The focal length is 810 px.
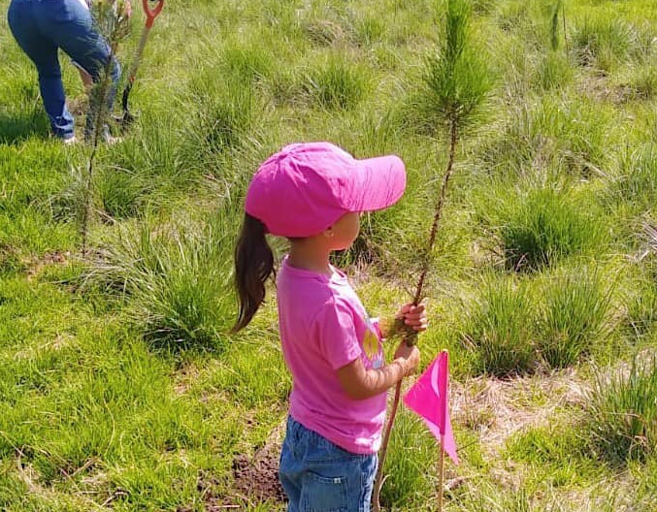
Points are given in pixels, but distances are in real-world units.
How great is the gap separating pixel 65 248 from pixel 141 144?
0.85 metres

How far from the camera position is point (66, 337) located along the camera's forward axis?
339 cm

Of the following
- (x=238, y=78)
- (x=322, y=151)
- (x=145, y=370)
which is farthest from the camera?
(x=238, y=78)

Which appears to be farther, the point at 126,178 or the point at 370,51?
the point at 370,51

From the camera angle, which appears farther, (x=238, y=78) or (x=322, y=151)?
(x=238, y=78)

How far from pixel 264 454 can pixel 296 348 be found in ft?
3.39

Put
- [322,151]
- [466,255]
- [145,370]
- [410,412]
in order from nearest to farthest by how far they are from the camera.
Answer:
[322,151]
[410,412]
[145,370]
[466,255]

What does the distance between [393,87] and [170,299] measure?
297 centimetres

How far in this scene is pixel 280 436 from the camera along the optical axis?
2.83 metres

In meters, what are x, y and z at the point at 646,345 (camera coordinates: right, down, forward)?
(1.24, 0.35, 3.07)

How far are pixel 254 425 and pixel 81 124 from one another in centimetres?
328

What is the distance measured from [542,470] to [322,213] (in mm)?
1396

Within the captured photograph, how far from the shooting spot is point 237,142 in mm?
4760

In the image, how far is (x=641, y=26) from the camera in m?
7.43

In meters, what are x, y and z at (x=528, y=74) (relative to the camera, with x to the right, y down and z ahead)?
(1.49, -1.36, 5.91)

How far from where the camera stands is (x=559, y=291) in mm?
3202

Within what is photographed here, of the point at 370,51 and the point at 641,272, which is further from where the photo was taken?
the point at 370,51

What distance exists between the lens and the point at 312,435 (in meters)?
1.88

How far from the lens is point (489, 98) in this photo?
542 centimetres

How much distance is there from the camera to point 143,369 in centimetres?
314

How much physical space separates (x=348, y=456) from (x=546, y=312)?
5.18ft

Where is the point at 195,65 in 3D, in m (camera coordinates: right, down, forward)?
(-1.03, -1.48, 6.30)

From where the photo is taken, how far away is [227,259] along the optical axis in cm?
357
